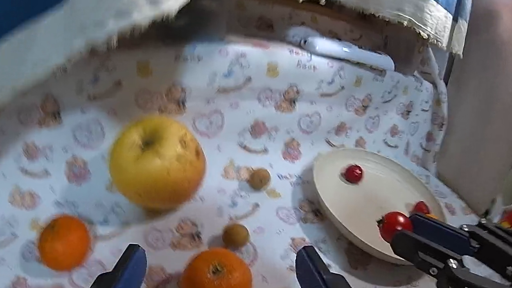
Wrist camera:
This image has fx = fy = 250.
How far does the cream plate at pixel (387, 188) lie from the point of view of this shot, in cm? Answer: About 29 centimeters.
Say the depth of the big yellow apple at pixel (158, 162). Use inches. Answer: About 8 inches.
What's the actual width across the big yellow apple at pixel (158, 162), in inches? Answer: About 3 inches.
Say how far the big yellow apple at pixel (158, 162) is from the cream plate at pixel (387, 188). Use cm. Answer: About 29 centimeters.
